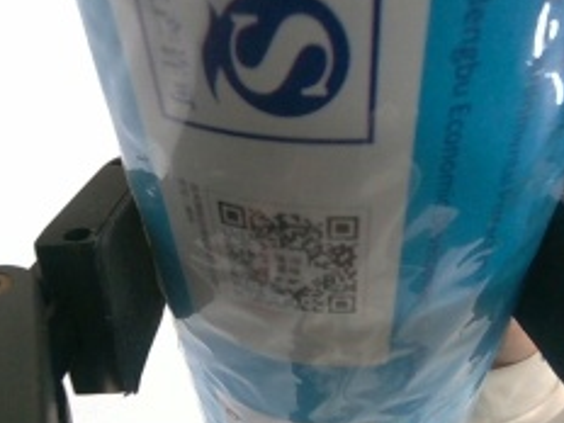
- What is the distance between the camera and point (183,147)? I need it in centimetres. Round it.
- About 6 centimetres.
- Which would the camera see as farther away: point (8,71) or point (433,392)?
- Point (8,71).
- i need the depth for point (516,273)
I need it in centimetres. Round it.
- About 8 centimetres.
